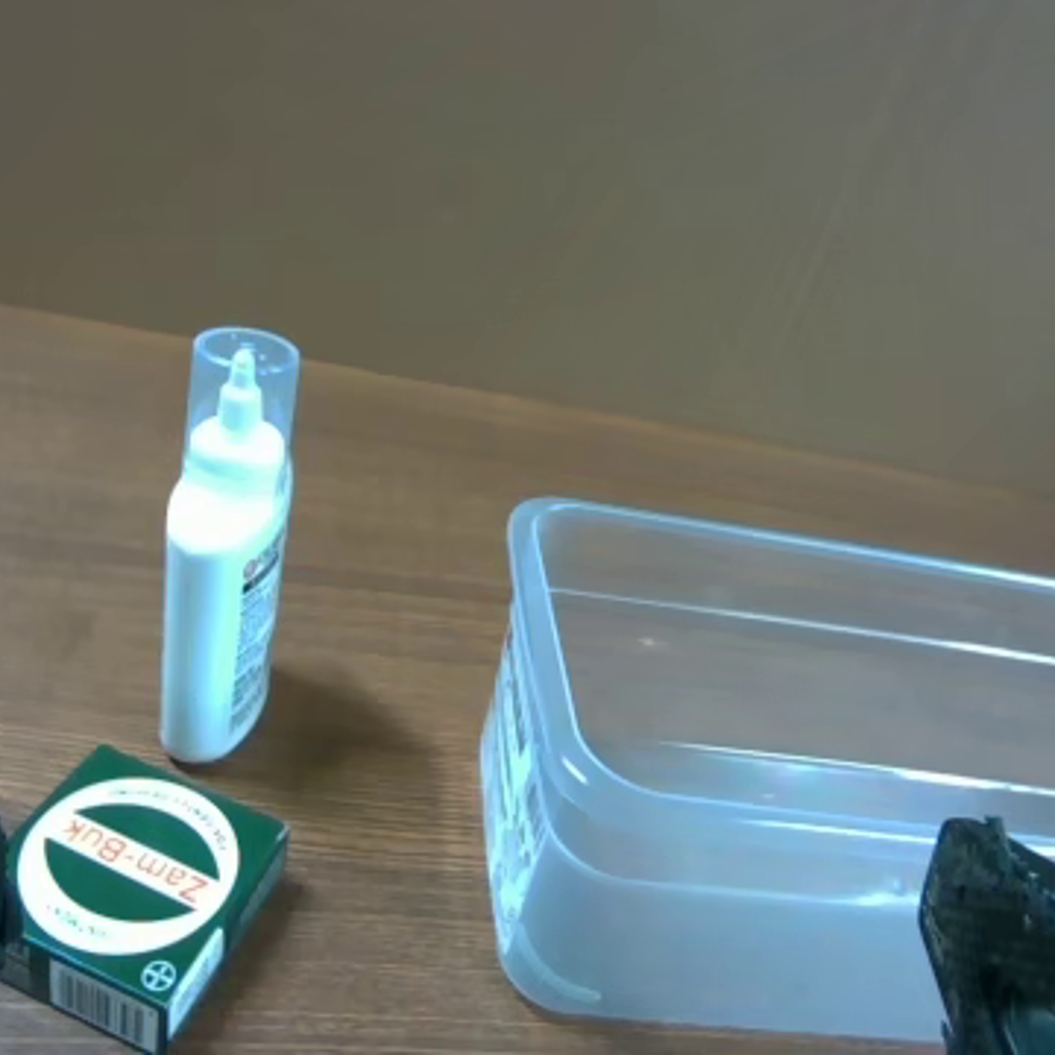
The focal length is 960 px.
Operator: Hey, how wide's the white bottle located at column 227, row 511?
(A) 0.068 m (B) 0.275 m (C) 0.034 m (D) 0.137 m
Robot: (C) 0.034 m
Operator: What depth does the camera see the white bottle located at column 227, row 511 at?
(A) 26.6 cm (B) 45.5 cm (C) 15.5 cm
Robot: (A) 26.6 cm
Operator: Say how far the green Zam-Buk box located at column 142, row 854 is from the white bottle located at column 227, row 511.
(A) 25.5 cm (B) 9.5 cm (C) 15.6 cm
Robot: (B) 9.5 cm
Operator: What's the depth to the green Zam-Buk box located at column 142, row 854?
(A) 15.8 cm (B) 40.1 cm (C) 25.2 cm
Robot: (C) 25.2 cm
